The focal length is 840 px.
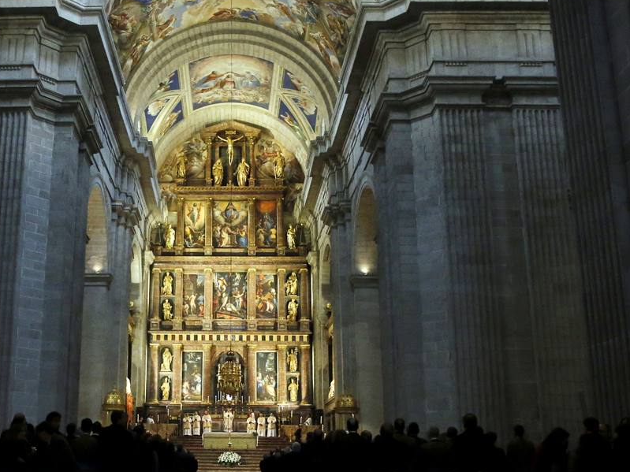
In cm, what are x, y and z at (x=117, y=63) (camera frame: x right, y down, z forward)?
(-437, -381, 1813)

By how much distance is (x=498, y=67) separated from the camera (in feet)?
49.5

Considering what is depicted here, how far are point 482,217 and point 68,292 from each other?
7.45 m

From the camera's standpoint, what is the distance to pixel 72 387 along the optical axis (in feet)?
49.9

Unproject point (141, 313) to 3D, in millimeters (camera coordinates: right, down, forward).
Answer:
(-6351, 2834, 30323)

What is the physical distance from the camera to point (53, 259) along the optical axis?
14596 millimetres

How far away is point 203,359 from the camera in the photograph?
106 feet

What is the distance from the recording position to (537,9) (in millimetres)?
15399

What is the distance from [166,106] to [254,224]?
25.6 ft

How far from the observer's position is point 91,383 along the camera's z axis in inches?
763

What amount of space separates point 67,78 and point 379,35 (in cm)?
596

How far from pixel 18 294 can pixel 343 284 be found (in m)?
9.83

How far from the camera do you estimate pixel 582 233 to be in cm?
738

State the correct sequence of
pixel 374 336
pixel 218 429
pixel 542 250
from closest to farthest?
pixel 542 250 → pixel 374 336 → pixel 218 429

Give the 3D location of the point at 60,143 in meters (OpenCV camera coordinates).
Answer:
(-4.68, -1.69, 15.03)

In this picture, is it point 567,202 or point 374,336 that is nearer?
point 567,202

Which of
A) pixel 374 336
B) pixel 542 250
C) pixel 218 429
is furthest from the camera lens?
pixel 218 429

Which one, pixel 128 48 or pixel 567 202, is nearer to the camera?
pixel 567 202

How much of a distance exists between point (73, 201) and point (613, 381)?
1103 cm

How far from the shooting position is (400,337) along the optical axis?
1486 centimetres

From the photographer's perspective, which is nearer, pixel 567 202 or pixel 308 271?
pixel 567 202

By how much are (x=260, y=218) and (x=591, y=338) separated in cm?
2766

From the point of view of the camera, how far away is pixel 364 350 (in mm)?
19384
